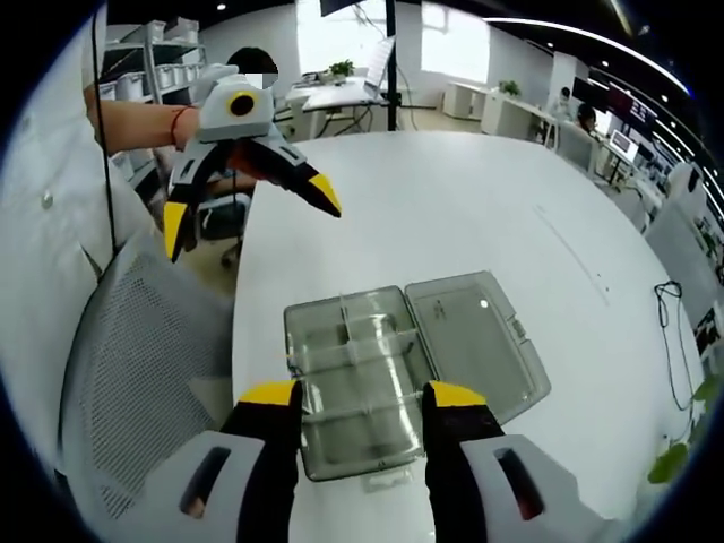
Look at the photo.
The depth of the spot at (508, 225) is 14in.
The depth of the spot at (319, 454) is 7in.
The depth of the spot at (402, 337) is 8in.
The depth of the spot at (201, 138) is 6in.
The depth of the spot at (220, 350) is 10in.
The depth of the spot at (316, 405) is 8in.
